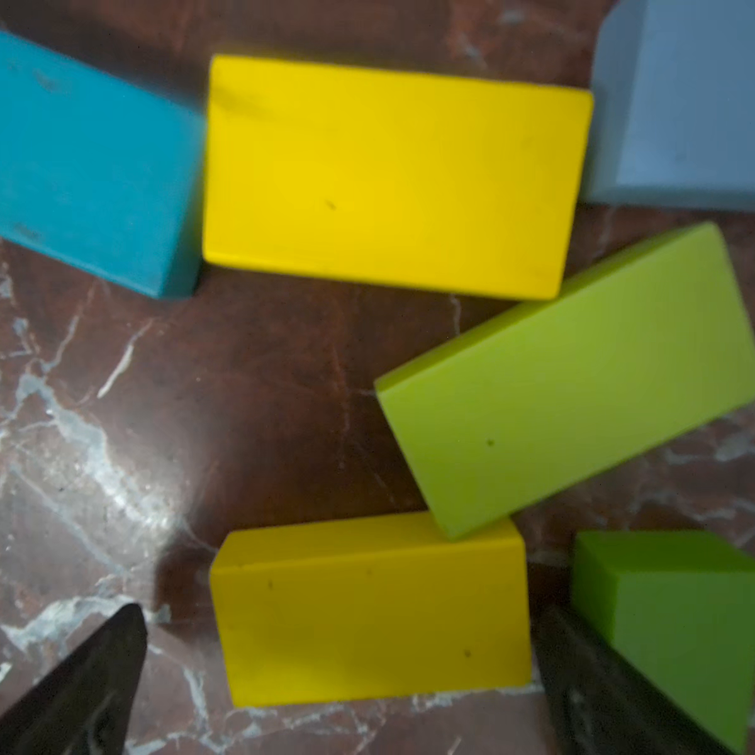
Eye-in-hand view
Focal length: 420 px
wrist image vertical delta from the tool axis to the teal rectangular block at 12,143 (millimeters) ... up 89
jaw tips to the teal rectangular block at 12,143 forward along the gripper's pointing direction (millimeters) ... 17
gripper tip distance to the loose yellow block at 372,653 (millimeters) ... 12
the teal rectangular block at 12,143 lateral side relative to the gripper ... left
